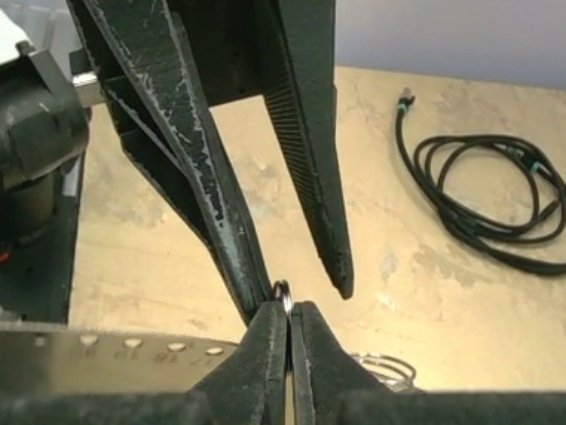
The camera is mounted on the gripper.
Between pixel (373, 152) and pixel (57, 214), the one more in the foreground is pixel (57, 214).
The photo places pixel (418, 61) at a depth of 79.4 cm.
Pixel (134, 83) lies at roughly 14.2 cm from the camera.
